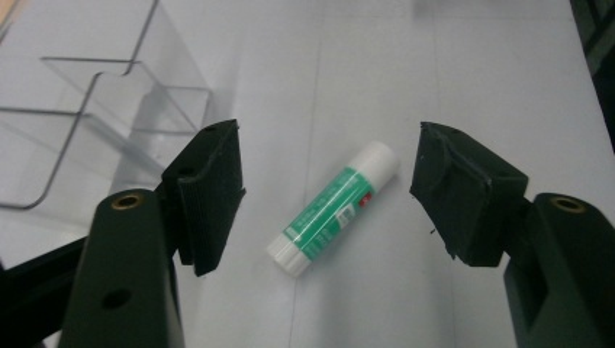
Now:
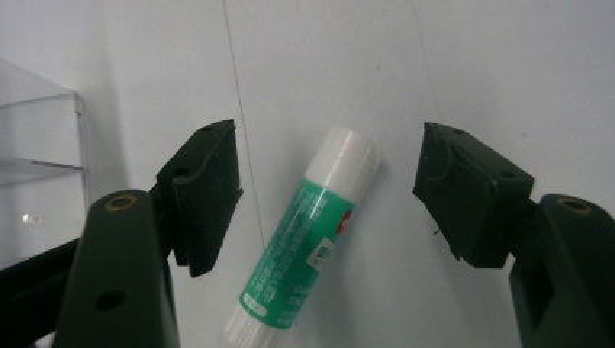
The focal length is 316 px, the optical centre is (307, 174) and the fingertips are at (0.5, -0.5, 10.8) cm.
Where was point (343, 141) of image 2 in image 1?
[373, 150]
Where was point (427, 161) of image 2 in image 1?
[423, 160]
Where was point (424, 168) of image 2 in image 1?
[420, 168]
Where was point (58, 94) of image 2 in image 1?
[200, 87]
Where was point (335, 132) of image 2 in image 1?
[370, 145]
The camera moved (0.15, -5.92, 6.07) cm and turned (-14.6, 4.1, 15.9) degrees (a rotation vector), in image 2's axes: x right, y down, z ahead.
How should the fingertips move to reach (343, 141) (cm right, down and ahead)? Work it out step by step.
Match in image 1: (373, 150)
Lens distortion: small
With the camera's turn undone = (373, 150) rotated by (14.6, -4.1, -15.9) degrees = (332, 52)
Disparity in y = 52 - 141 = -89 px
Pixels from centre = 52 - 174 = -122 px
Depth = (focal length * move down - pixels from centre * move ahead) / disparity = (316 * (-5.92) - (-122) * 6.07) / (-89) = (-1870.72 - (-740.54)) / (-89) = -1130.18 / (-89) = 12.7 cm
Right of the camera = (x - centre x) * depth / focal length = (343 - 307) * 12.7 / 316 = 1.4 cm
Down from the camera = (y - centre y) * depth / focal length = (141 - 174) * 12.7 / 316 = -1.3 cm
Offset = (right, down, depth) - fingertips = (1.4, -1.3, 12.7) - (0.5, -0.5, 10.8) = (0.9, -0.8, 1.9) cm
Between the fingers? no
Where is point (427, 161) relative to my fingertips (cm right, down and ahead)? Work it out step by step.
Match in image 1: (423, 160)
Lens distortion: small
With the camera's turn undone = (423, 160) rotated by (14.6, -4.1, -15.9) degrees = (384, 49)
Disparity in y = 49 - 161 = -112 px
Pixels from centre = 49 - 174 = -125 px
Depth = (focal length * move down - pixels from centre * move ahead) / disparity = (316 * (-5.92) - (-125) * 6.07) / (-112) = (-1870.72 - (-758.75)) / (-112) = -1111.97 / (-112) = 9.9 cm
Right of the camera = (x - centre x) * depth / focal length = (427 - 307) * 9.9 / 316 = 3.8 cm
Down from the camera = (y - centre y) * depth / focal length = (161 - 174) * 9.9 / 316 = -0.4 cm
Offset = (right, down, depth) - fingertips = (3.8, -0.4, 9.9) - (0.5, -0.5, 10.8) = (3.3, 0.1, -0.9) cm
Between the fingers? maybe
